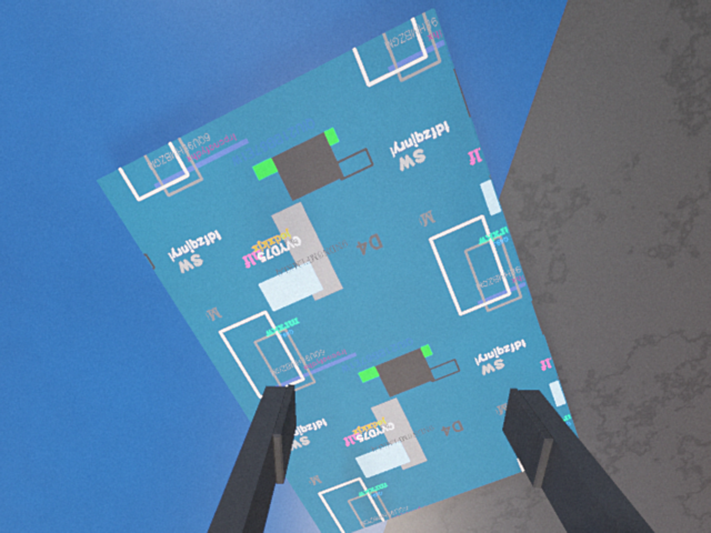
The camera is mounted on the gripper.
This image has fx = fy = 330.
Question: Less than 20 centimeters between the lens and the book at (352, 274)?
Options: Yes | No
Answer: Yes

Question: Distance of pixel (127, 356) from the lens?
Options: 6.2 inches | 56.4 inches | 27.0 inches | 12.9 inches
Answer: 6.2 inches

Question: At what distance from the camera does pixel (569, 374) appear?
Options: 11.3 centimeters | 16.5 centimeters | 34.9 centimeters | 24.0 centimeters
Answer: 16.5 centimeters

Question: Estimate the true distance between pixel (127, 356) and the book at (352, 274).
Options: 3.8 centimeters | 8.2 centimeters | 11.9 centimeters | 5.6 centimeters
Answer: 11.9 centimeters

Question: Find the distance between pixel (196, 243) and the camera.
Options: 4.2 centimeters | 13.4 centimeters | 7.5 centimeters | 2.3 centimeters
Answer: 13.4 centimeters

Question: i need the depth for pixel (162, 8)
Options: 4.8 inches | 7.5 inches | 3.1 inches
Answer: 4.8 inches

